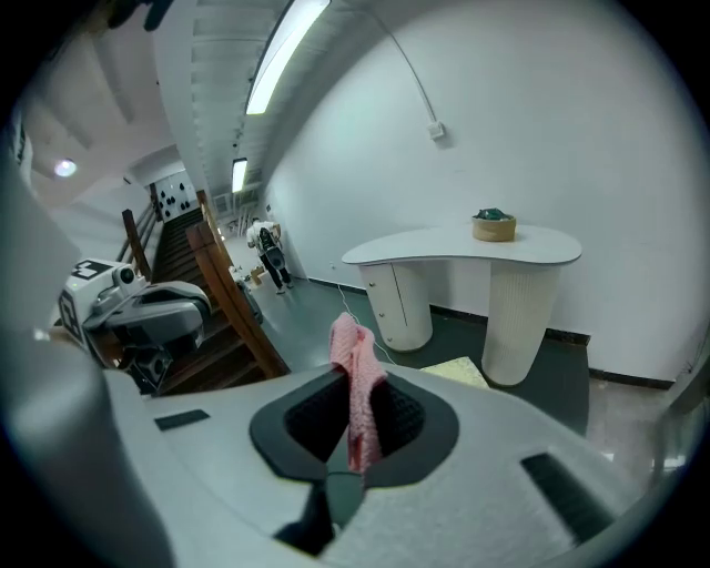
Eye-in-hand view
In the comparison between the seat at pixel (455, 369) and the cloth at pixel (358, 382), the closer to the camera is the cloth.
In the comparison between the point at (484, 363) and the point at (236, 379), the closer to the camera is the point at (484, 363).
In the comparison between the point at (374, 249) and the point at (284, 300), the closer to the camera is the point at (374, 249).
